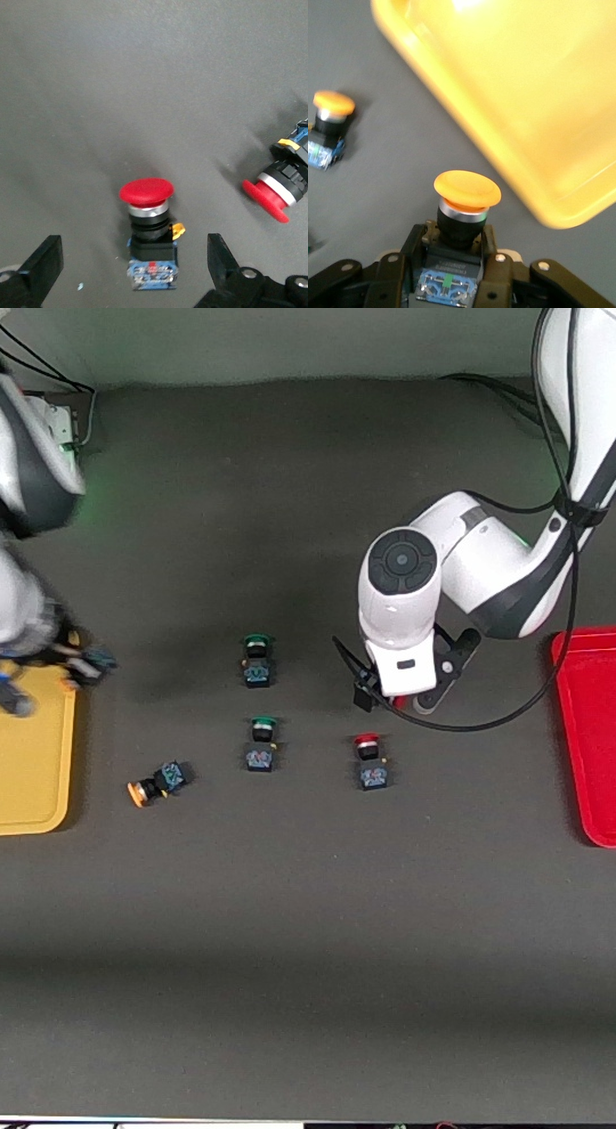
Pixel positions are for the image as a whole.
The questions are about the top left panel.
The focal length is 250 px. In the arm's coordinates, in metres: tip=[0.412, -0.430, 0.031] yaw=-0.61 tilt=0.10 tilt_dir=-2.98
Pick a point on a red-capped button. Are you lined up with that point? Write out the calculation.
Red-capped button: at (149, 238)
Going straight down, the gripper lands at: (137, 246)
Error right in the image ~ 0.009 m
Error up in the image ~ 0.005 m
Image right, in the arm's axes = (cos(yaw), sin(yaw)) = (cos(-0.61), sin(-0.61)) = (0.820, -0.573)
Image up, in the arm's axes = (-sin(yaw), cos(yaw)) = (0.573, 0.820)
Move = error right * image right + error up * image up = 0.009 * (0.820, -0.573) + 0.005 * (0.573, 0.820) = (0.010, -0.001) m
New position = tip + move = (0.412, -0.430) + (0.010, -0.001) = (0.422, -0.431) m
Distance to move = sqrt(0.010**2 + (-0.001)**2) = 0.010 m
Lined up (within 0.02 m)? 0.010 < 0.02, so yes
